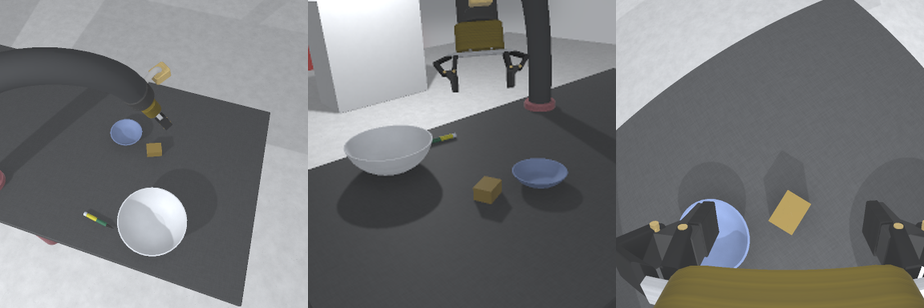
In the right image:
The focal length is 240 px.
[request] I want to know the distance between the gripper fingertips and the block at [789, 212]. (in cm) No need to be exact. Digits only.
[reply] 18
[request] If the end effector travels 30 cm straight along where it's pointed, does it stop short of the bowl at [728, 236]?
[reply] no
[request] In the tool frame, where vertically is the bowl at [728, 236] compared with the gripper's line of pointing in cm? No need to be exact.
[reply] down by 13
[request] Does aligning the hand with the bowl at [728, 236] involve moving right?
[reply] no
